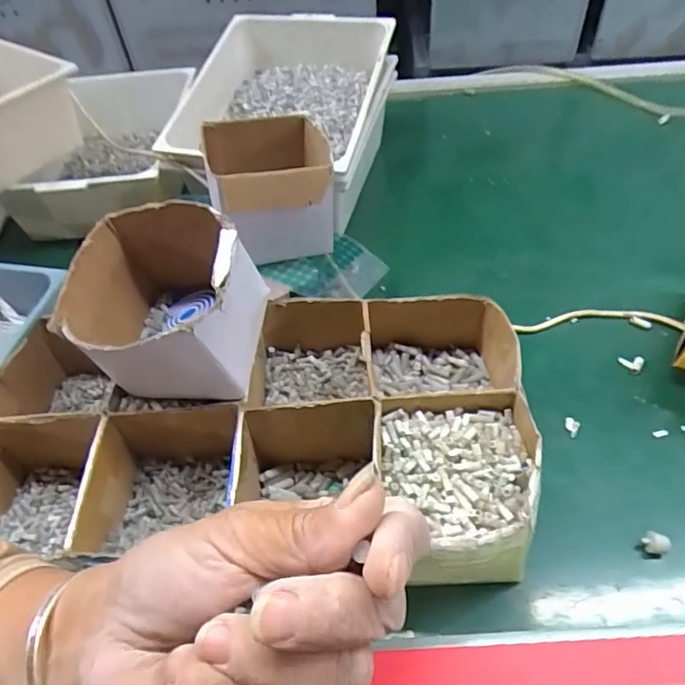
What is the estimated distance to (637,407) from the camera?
0.61 metres

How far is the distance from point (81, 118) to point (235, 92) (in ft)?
0.91

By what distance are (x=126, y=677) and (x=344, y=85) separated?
2.996ft

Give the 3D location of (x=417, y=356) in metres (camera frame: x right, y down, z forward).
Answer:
(0.087, 0.016, 0.622)

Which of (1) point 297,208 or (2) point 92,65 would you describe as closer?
(1) point 297,208

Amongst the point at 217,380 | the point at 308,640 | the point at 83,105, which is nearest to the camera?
the point at 308,640

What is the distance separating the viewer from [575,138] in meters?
1.00

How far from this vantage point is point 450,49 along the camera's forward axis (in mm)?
1129

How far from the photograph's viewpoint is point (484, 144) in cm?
103.7

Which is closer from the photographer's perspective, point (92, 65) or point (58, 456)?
point (58, 456)

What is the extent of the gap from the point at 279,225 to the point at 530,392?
348 millimetres

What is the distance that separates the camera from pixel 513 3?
3.375 ft

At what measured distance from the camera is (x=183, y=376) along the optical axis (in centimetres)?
47.5

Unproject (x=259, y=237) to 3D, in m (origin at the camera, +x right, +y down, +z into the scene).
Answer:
(-0.097, -0.123, 0.630)

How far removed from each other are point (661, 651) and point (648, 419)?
0.47 metres

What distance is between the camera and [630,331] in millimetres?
672

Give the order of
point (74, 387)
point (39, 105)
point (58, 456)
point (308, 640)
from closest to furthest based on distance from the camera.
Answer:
point (308, 640)
point (58, 456)
point (74, 387)
point (39, 105)

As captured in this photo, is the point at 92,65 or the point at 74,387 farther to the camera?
the point at 92,65

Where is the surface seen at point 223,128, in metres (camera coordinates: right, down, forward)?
(-0.143, -0.257, 0.648)

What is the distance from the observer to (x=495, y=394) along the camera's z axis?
497mm

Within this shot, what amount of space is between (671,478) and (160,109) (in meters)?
0.94

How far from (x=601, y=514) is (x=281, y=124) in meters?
0.56

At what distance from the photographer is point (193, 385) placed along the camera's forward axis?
1.603 feet
